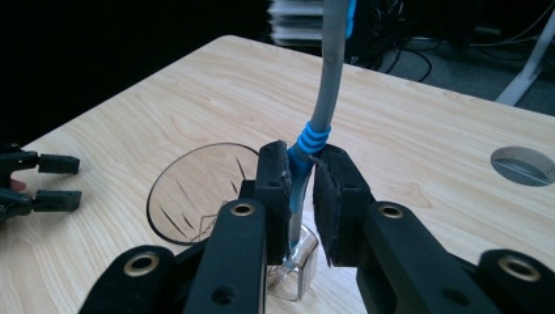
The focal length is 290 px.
1. Which one is farther, camera-wise: the point at (x=217, y=96) or the point at (x=327, y=109)?
the point at (x=217, y=96)
2. Which one is farther, camera-wise: the point at (x=384, y=41) or the point at (x=92, y=275)?
the point at (x=384, y=41)
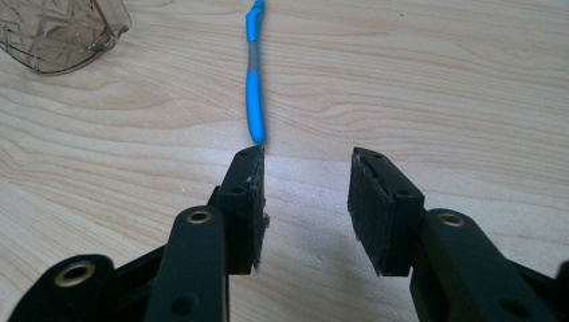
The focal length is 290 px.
3. Which one is farther, camera-wise: the point at (x=471, y=226) or the point at (x=387, y=95)?
the point at (x=387, y=95)
